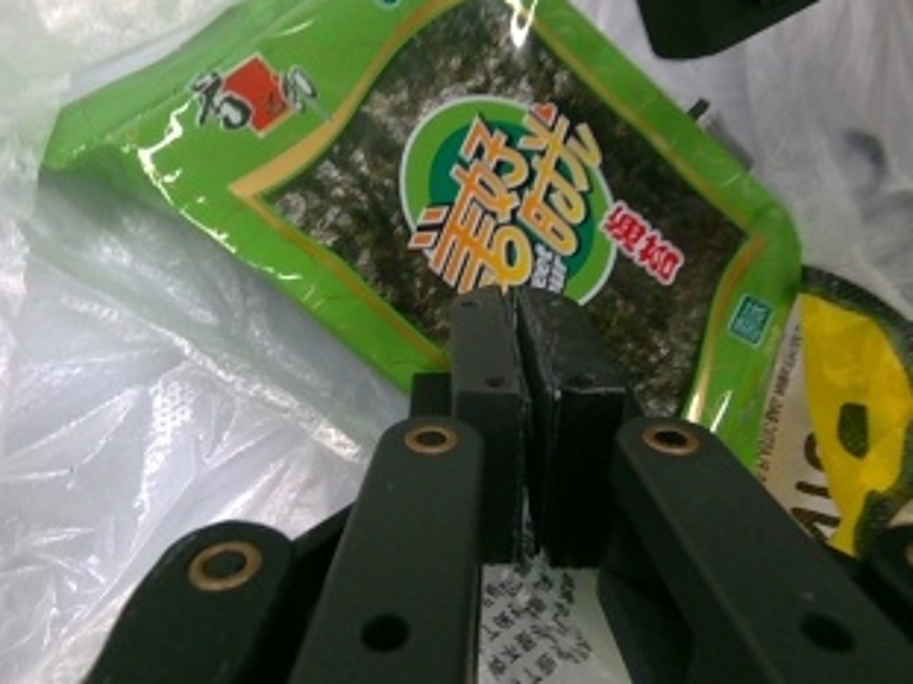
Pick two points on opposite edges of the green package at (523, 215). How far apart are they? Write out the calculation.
Actual size ≈ 13.9 cm
Edges: (216, 23), (768, 369)
Size in the image = √((768 − 216)² + (369 − 23)²) = 651 px
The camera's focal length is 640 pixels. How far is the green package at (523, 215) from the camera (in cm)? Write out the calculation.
Distance from the camera = focal length × actual size / size in the image = 640 × 13.9 / 651 = 13.7 cm
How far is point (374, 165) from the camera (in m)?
0.121
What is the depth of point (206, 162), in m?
0.106
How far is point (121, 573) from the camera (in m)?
0.103
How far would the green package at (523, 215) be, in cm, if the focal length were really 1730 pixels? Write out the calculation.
Distance from the camera = focal length × actual size / size in the image = 1730 × 13.9 / 651 = 36.9 cm
